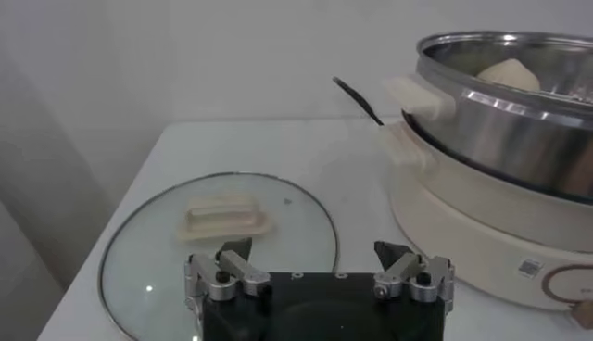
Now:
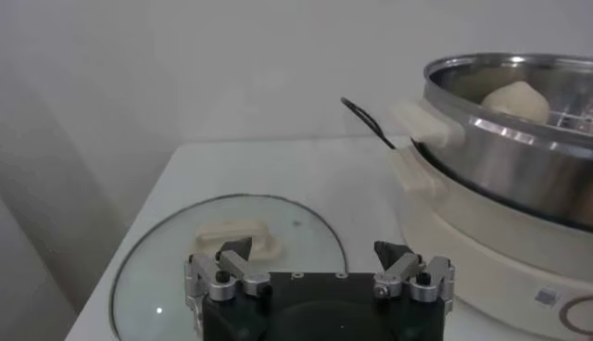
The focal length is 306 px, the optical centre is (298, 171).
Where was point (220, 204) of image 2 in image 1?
[210, 182]
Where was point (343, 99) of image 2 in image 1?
[334, 78]
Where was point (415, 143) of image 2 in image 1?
[406, 116]
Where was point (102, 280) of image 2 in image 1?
[90, 256]
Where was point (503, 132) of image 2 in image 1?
[495, 104]
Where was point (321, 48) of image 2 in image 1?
[313, 25]
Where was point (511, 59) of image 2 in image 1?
[503, 38]
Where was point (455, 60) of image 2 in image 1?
[448, 37]
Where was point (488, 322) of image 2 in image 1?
[474, 294]
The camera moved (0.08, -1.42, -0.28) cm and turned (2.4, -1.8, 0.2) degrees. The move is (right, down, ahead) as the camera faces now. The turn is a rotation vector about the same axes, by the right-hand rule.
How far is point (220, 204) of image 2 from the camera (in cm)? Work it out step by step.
Same point in image 1: (210, 182)
Lens distortion: small
Without the rotation = (210, 182) rotated by (-2.4, 1.8, -0.2) degrees = (220, 195)
Disparity in y = 195 - 204 = -9 px, too small to triangulate
Depth ~ 47.8 cm
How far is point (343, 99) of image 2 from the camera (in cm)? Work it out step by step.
Same point in image 1: (334, 78)
Lens distortion: small
Without the rotation = (334, 78) rotated by (-2.4, 1.8, -0.2) degrees = (343, 91)
Disparity in y = 91 - 99 = -8 px, too small to triangulate
Depth ~ 61.6 cm
